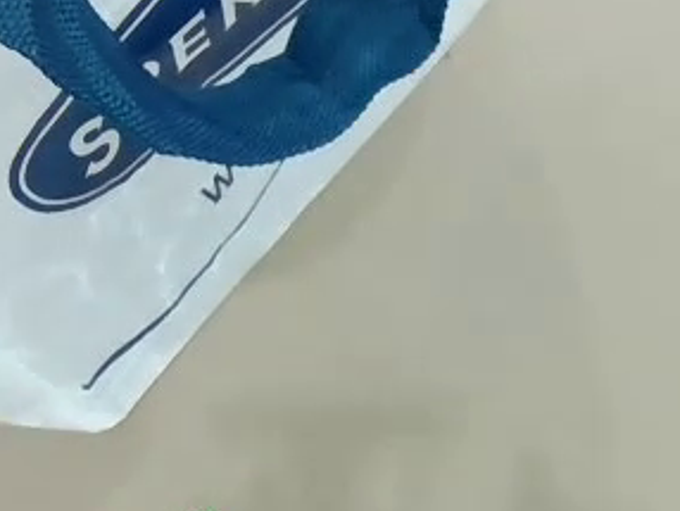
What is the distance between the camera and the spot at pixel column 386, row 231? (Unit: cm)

32.5

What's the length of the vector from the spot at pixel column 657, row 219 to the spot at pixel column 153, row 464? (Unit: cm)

22.0

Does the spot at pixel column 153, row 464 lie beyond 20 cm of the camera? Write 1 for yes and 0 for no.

1

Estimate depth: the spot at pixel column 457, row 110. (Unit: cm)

34.3

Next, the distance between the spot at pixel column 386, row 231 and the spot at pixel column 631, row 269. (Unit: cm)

9.9

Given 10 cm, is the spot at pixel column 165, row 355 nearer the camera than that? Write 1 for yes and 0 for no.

0

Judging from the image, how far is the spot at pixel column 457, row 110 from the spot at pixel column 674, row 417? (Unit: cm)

14.9

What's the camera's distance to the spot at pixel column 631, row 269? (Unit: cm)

33.0

